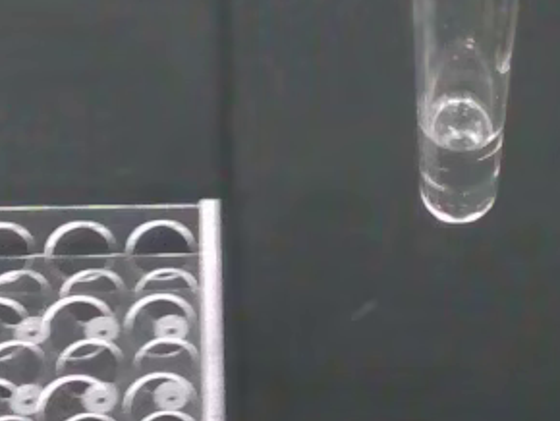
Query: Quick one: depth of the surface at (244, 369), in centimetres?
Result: 42.0
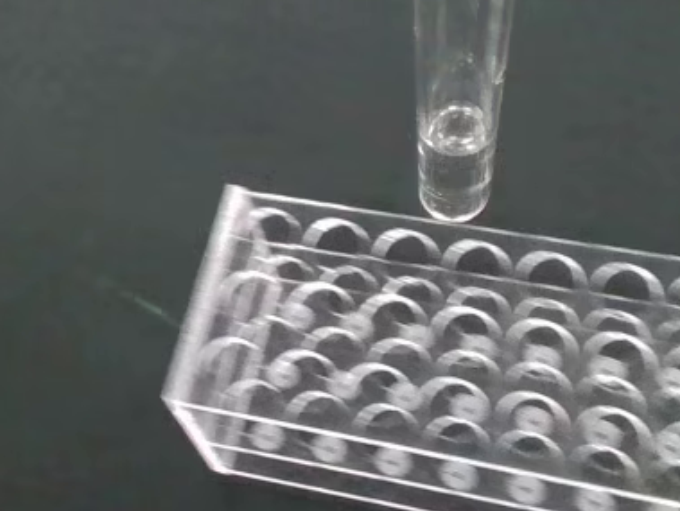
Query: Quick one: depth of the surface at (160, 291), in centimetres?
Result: 45.2
